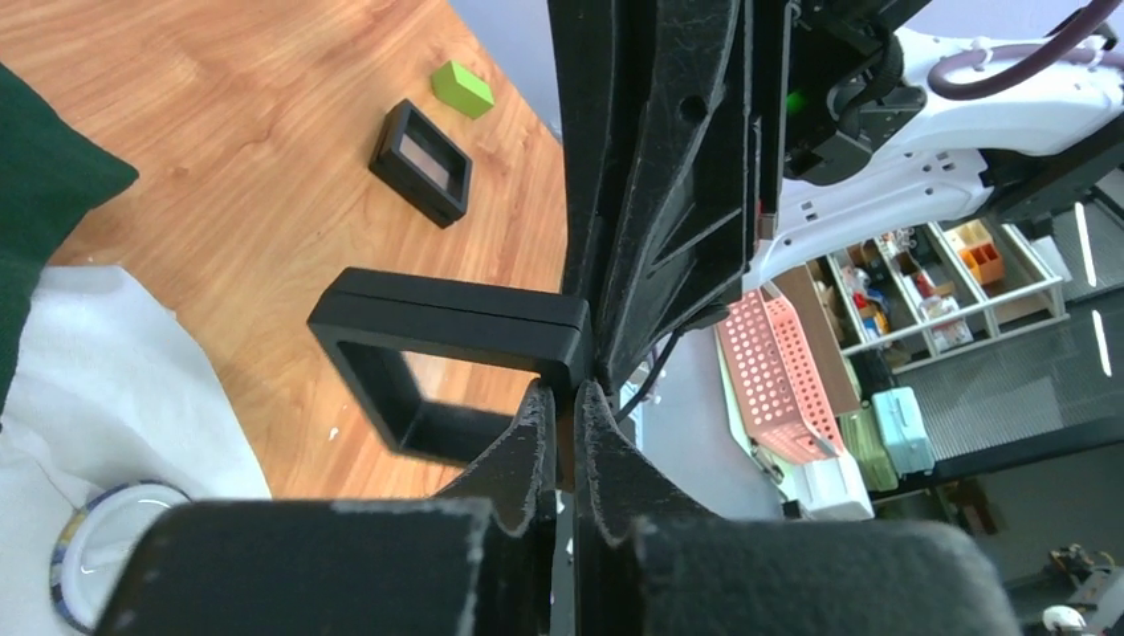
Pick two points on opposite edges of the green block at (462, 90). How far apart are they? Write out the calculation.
Physical size ≈ 5.4 cm
Opposite edges: (436, 71), (489, 109)
Size in the image = √((489 − 436)² + (109 − 71)²) = 65 px
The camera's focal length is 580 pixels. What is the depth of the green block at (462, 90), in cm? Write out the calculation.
Distance = focal length × physical size ÷ size in the image = 580 × 5.4 ÷ 65 = 48.2 cm
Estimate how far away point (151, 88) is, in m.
0.269
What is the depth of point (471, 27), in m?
0.656
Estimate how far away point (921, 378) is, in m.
3.943
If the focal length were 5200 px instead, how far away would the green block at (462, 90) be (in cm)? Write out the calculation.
Distance = focal length × physical size ÷ size in the image = 5200 × 5.4 ÷ 65 = 432.0 cm
